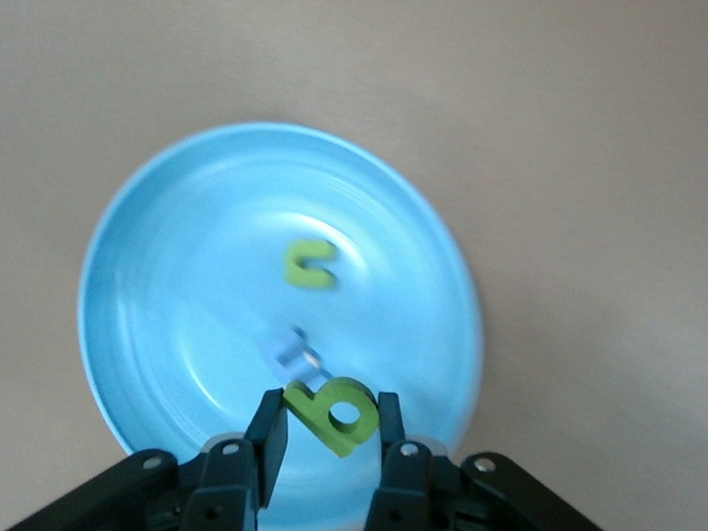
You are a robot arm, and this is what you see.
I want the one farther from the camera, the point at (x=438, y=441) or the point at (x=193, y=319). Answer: the point at (x=193, y=319)
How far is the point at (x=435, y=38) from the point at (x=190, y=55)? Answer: 12.8 cm
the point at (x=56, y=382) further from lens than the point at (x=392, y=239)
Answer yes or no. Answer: yes
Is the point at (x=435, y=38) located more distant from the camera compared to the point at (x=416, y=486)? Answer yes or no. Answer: yes
